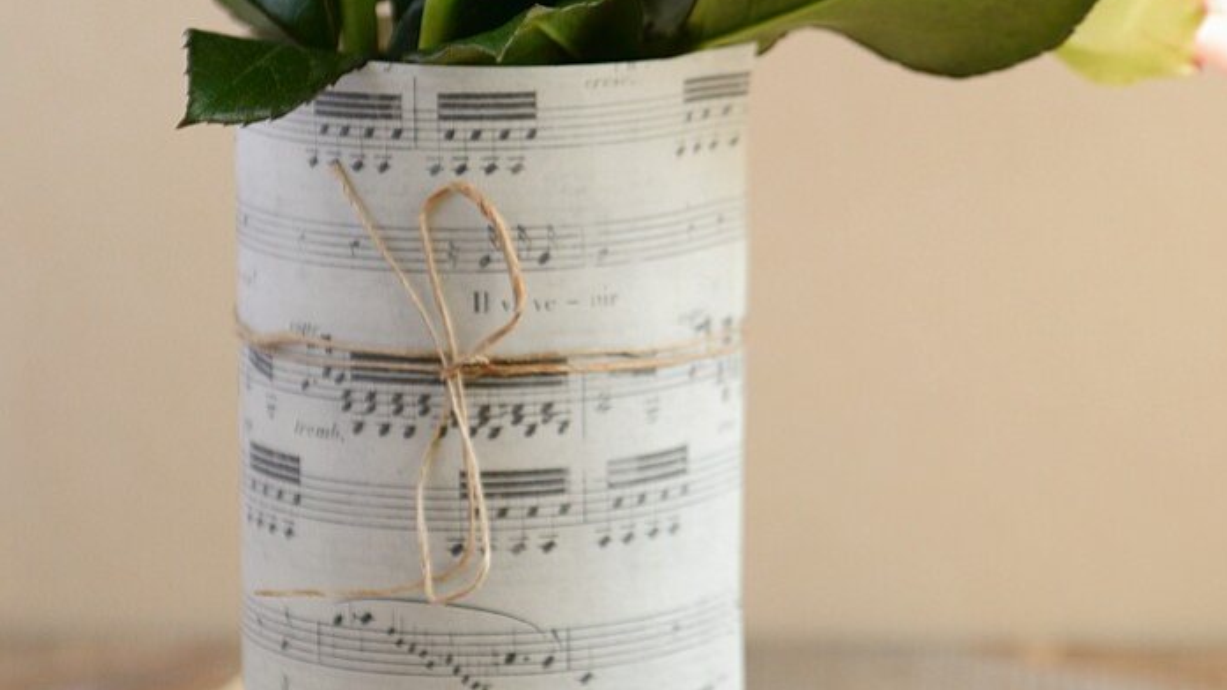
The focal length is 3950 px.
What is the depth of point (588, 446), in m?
0.608
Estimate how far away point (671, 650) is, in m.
0.620
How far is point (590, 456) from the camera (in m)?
0.608
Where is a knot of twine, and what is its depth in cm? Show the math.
Pixel: (455, 377)
Endpoints: (402, 597), (490, 199)
Apparent span = sqrt((490 - 402)^2 + (597 - 199)^2) = 408 px
Real span: about 6.2 cm
Distance = focal length * real span / apparent span = 3950 * 6.2 / 408 = 60.0 cm
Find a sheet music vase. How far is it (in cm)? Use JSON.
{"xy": [536, 439], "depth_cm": 60.5}
